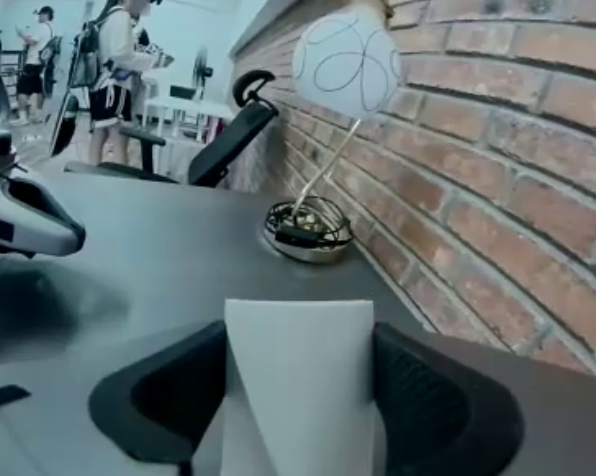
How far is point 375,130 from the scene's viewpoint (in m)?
0.425

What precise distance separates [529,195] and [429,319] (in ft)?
0.653

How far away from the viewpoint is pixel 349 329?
89 millimetres

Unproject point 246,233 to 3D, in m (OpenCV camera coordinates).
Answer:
(-0.081, -0.007, 0.386)

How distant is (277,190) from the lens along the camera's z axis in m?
0.909

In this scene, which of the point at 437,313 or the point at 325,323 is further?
the point at 437,313

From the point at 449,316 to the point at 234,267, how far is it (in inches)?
11.04

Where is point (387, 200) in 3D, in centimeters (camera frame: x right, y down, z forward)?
(15.0, -6.2, 39.9)

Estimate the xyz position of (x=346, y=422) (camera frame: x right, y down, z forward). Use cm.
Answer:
(1.8, 7.2, 8.5)

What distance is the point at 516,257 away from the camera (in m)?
0.211

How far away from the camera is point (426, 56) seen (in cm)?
30.3

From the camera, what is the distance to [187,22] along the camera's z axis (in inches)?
106.65

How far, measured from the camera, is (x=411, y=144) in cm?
34.7

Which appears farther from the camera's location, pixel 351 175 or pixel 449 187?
pixel 351 175

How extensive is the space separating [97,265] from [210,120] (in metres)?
1.509

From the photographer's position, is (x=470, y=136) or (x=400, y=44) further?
(x=400, y=44)

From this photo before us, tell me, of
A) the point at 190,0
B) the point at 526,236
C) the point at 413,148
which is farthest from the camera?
the point at 190,0

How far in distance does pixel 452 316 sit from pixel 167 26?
14.791 ft

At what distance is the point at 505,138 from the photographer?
21.5cm

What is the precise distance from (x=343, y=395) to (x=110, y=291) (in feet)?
0.791

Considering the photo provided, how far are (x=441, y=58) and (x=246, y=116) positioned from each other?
2.550ft

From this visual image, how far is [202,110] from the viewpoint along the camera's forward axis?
1.422 metres

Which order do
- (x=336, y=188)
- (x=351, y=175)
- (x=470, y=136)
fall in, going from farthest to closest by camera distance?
(x=336, y=188)
(x=351, y=175)
(x=470, y=136)
